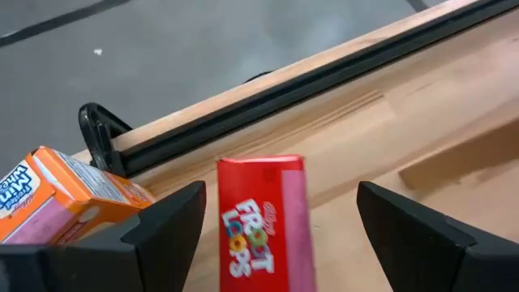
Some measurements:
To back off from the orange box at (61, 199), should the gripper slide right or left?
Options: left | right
right

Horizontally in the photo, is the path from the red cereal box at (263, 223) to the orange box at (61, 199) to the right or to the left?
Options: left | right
left

